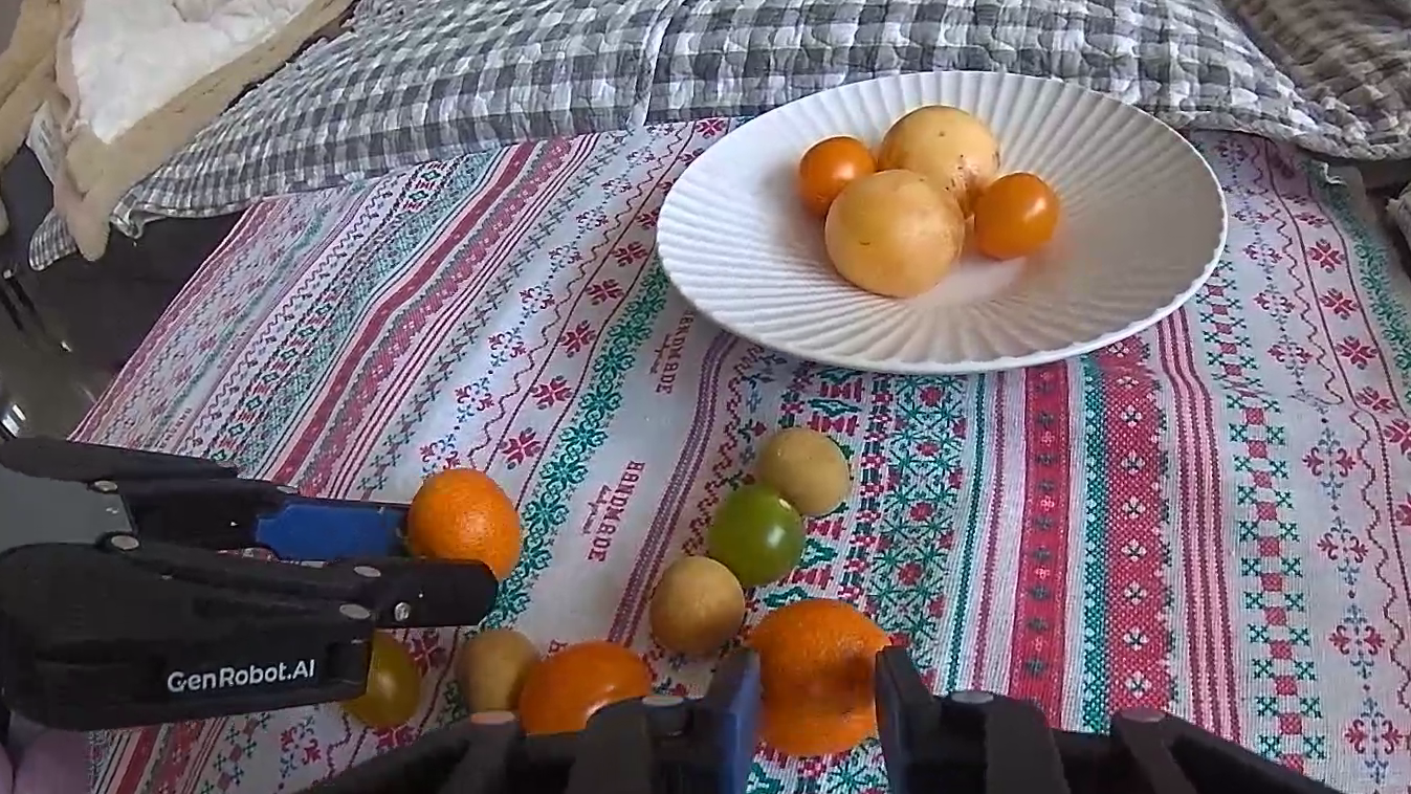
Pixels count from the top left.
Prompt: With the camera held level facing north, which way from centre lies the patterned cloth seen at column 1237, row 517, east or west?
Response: east

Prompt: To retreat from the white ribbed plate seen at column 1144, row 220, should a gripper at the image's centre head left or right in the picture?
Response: left

